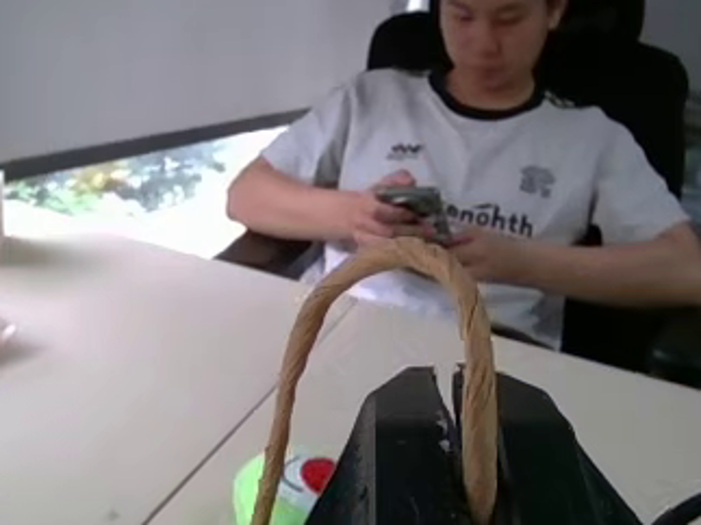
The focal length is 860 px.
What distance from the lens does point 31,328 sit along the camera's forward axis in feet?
2.071

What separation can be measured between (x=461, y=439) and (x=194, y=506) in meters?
0.403

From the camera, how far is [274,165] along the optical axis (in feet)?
3.890

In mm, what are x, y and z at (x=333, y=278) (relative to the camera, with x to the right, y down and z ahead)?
(-2, 2, 123)

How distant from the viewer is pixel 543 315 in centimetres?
103.8

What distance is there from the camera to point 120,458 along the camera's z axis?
48.1 cm

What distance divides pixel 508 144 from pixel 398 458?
1.024 metres

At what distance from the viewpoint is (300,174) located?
1.163 meters

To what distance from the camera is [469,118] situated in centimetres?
107.4

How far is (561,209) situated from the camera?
1060 millimetres

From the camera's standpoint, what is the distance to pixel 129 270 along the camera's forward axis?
76.7 centimetres

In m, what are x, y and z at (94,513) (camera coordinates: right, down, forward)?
(-0.132, 0.129, 0.431)

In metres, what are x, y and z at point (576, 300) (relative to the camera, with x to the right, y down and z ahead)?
(0.275, 0.047, 1.043)

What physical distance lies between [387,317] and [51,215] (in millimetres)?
353

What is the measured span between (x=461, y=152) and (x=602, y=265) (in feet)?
0.727

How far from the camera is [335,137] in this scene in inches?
44.83

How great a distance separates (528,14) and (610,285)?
12.78 inches

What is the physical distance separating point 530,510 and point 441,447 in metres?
0.010
